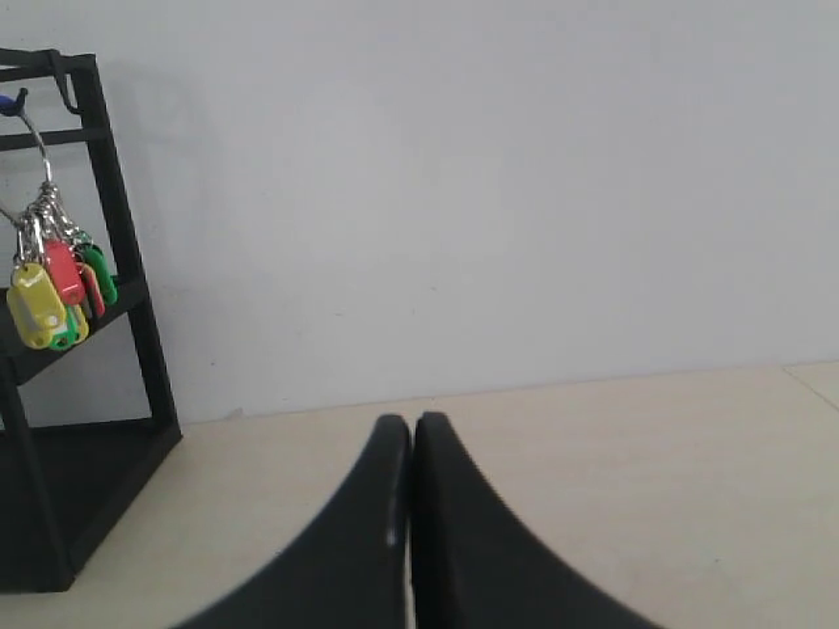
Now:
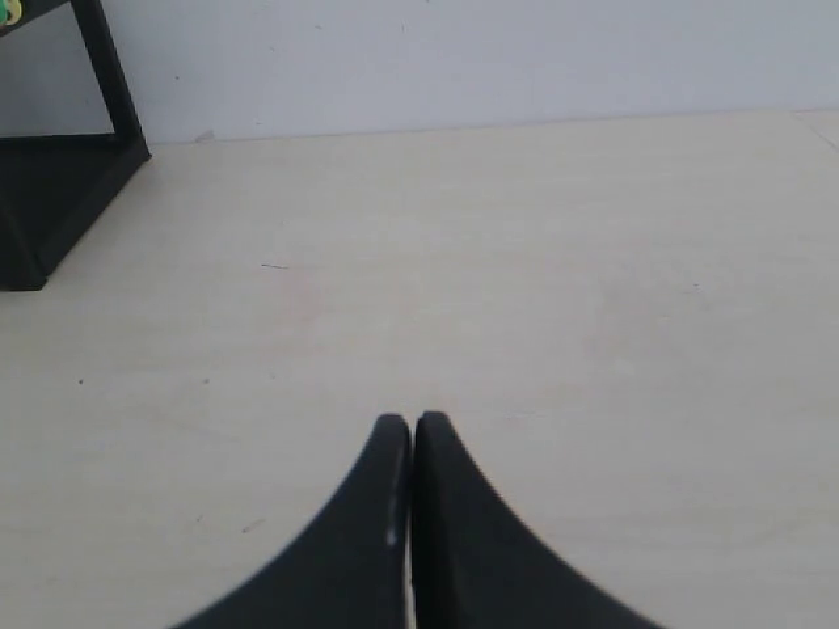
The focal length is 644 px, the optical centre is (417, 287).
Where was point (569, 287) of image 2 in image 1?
[592, 565]
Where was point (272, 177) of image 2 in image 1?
[295, 452]
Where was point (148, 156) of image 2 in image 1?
[180, 437]
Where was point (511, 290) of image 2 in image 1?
hidden
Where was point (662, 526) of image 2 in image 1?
out of view
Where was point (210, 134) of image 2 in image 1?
[239, 411]
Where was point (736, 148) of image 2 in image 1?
[734, 404]
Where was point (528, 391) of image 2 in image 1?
out of view
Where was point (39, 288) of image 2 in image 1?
[66, 589]
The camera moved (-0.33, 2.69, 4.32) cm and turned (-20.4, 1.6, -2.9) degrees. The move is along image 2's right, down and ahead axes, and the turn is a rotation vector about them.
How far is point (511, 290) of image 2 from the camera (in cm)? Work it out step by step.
Same point in image 1: hidden, so can't triangulate
Estimated depth ≈ 43.8 cm
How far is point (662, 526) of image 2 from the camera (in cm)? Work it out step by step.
Same point in image 1: out of view, so can't triangulate
Estimated depth ≈ 29.0 cm
